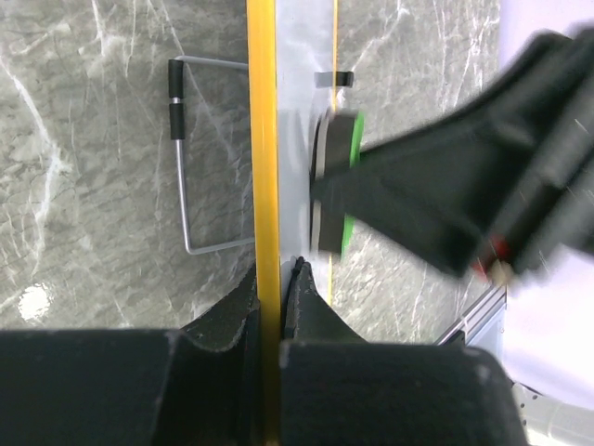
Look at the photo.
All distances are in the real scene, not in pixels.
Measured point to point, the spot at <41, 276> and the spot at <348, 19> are 35.3 centimeters apart.
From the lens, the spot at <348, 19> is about 36.6 centimeters away.
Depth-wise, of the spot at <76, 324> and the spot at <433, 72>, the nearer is the spot at <76, 324>.
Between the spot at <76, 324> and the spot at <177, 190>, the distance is 12.2 centimeters.
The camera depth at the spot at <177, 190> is 29.0 centimeters.
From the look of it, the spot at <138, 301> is 28.7 centimeters from the camera.
